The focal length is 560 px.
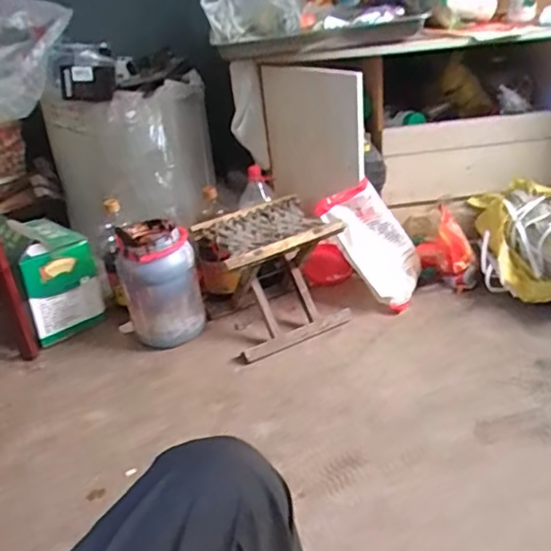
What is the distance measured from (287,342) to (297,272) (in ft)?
0.514

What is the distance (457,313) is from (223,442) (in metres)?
0.992

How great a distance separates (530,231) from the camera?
130.2 cm

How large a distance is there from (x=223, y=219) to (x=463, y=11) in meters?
0.751

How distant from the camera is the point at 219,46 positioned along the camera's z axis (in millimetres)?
1230

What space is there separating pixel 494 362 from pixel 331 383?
338 millimetres

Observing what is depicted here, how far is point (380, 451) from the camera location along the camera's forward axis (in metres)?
0.977

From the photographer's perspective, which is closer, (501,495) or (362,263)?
(501,495)

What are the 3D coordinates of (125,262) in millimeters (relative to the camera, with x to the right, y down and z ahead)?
(-316, -27, 1186)

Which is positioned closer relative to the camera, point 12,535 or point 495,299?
point 12,535

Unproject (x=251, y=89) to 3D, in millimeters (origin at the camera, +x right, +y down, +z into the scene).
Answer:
(-56, -429, 1295)

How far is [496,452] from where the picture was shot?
962 mm

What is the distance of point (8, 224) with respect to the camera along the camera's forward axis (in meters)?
1.261

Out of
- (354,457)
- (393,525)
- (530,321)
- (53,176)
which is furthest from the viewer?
(53,176)

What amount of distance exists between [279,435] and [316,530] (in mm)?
201

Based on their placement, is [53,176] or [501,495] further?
[53,176]

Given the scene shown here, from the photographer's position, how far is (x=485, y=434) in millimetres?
994

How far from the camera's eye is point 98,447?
1.081m

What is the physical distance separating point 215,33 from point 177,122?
0.853ft

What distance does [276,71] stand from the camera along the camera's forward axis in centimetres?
133.8

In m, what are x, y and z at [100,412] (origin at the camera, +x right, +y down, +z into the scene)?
(-0.343, 0.269, 1.099)

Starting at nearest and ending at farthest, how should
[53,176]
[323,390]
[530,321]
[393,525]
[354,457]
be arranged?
[393,525] < [354,457] < [323,390] < [530,321] < [53,176]

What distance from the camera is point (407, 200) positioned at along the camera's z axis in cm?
148.4
